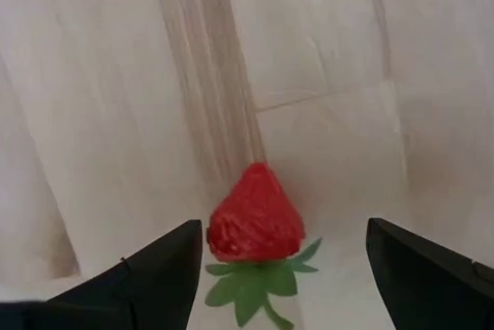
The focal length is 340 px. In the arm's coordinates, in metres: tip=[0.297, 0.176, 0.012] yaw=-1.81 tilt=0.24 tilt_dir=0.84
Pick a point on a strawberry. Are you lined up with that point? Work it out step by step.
Strawberry: at (254, 217)
Going straight down, the gripper lands at: (284, 232)
Offset right in the image ≈ -0.009 m
Offset up in the image ≈ 0.007 m
Image right, in the arm's axes = (cos(yaw), sin(yaw)) = (cos(-1.81), sin(-1.81)) = (-0.237, -0.972)
Image up, in the arm's axes = (-sin(yaw), cos(yaw)) = (0.972, -0.237)
Move = offset right × image right + offset up × image up = -0.009 × (-0.237, -0.972) + 0.007 × (0.972, -0.237) = (0.009, 0.007) m
Goal = tip + move = (0.297, 0.176) + (0.009, 0.007) = (0.306, 0.183) m
Length of the move = √(0.009² + 0.007²) = 0.011 m
Lined up (within 0.02 m)? 0.011 < 0.02, so yes
